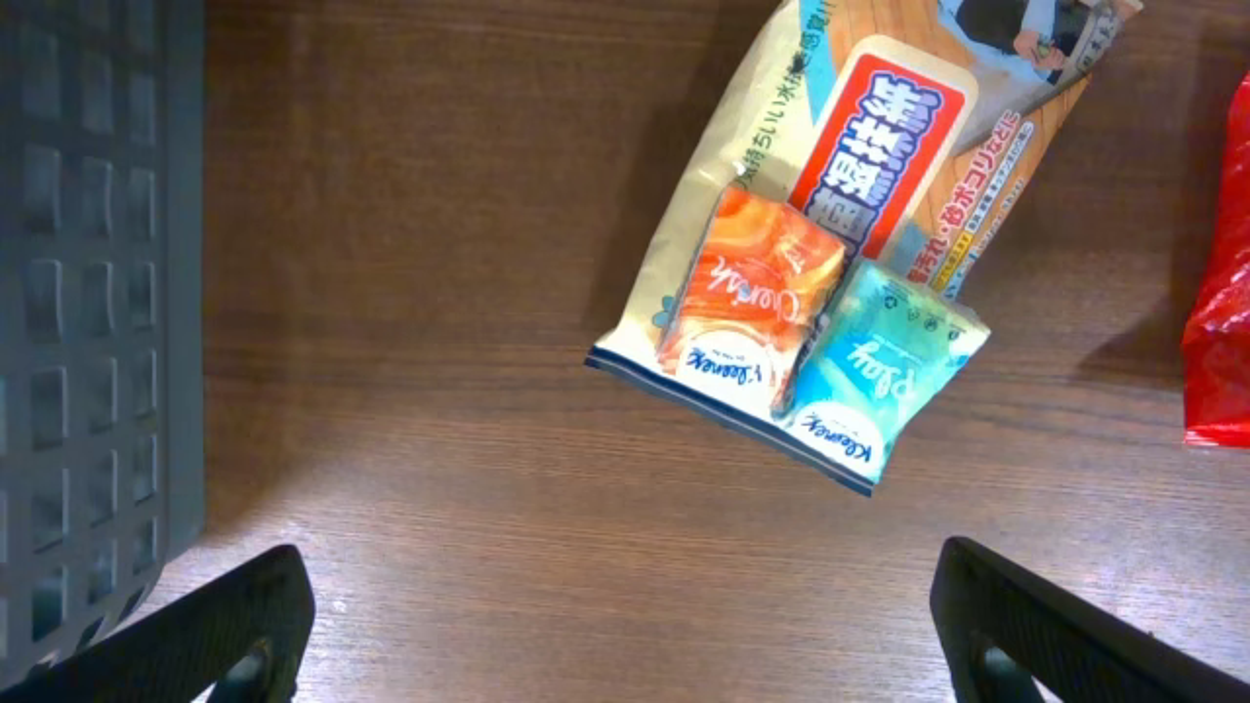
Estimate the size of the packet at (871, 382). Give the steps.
Actual span: about 7.3 cm
Opposite edges: (828, 456), (928, 289)
Span in pixels = sqrt((928 - 828)^2 + (456 - 289)^2) = 195 px
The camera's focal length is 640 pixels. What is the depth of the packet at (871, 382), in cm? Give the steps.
Distance from the camera = focal length * actual span / span in pixels = 640 * 7.3 / 195 = 24.0 cm
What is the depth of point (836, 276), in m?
0.242
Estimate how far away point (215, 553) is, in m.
0.323
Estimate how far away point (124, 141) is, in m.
0.239
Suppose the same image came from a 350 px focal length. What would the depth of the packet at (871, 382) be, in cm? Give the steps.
Distance from the camera = focal length * actual span / span in pixels = 350 * 7.3 / 195 = 13.1 cm
